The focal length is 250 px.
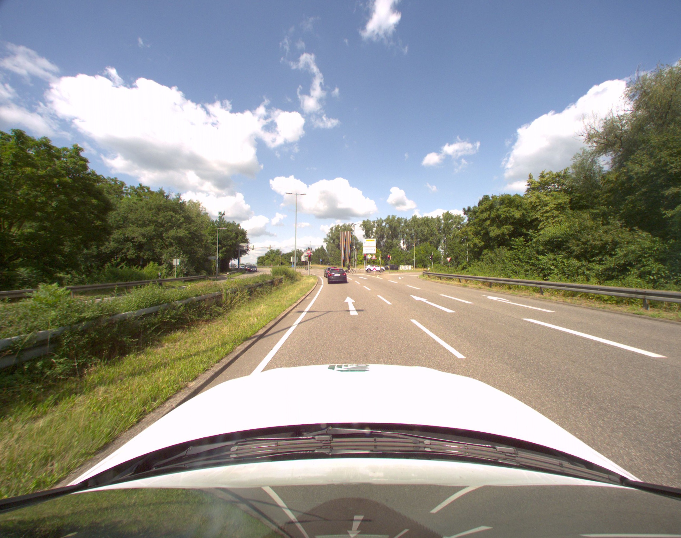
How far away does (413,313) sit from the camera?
8033 millimetres

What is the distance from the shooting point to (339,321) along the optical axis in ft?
23.7

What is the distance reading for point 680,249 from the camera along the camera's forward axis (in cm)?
983

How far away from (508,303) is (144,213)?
3486 centimetres

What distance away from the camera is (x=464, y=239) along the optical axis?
3339 centimetres

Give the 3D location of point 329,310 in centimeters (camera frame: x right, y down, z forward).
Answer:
(-57, 147, 889)

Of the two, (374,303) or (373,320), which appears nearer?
(373,320)

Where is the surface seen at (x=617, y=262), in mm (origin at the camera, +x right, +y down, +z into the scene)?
(12313, -222, 11519)

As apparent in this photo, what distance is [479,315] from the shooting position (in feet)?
25.1

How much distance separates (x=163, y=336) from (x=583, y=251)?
19.4 m

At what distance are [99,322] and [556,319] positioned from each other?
393 inches

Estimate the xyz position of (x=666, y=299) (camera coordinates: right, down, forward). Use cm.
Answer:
(919, 92, 729)

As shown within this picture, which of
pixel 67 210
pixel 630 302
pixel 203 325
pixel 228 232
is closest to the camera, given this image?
pixel 203 325

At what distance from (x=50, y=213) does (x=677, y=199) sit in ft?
113

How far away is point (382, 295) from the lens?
1298 centimetres

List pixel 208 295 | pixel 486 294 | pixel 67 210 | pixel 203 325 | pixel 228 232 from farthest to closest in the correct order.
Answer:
pixel 228 232 > pixel 67 210 > pixel 486 294 > pixel 208 295 > pixel 203 325

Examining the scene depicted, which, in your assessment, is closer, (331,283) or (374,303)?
(374,303)

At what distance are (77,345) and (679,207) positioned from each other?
58.9 ft

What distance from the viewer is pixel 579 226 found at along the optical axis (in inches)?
574

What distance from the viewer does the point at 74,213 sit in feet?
53.8

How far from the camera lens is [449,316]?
7552mm

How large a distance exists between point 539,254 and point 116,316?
21349 mm

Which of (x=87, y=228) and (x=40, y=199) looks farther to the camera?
(x=87, y=228)
